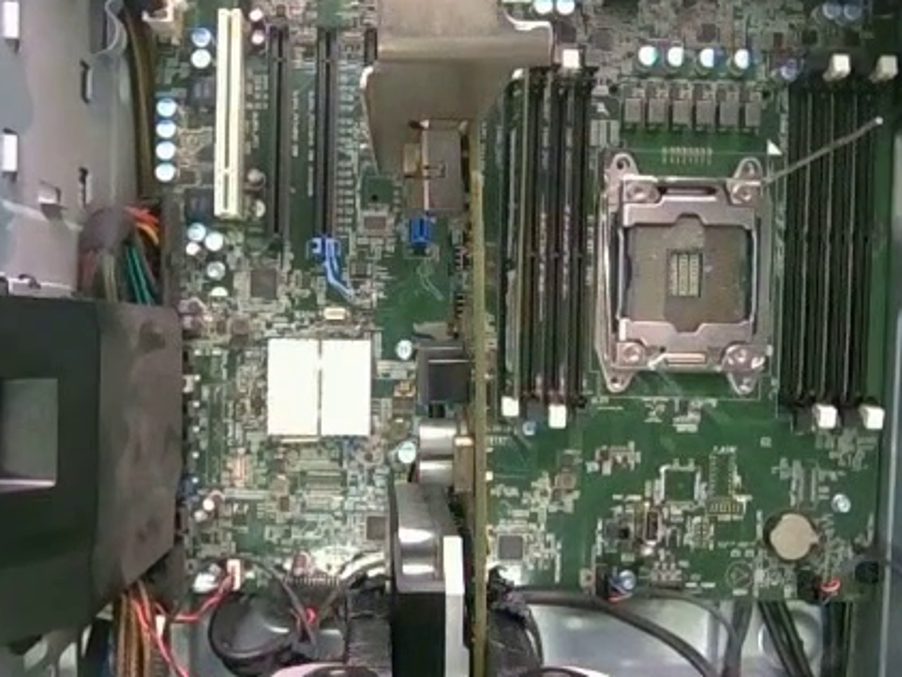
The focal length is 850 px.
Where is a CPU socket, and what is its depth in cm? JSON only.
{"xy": [682, 253], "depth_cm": 36.5}
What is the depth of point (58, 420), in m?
0.242
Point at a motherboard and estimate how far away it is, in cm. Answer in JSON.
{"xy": [686, 305], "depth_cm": 36.5}
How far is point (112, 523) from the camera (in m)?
0.269
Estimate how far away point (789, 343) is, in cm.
36.6
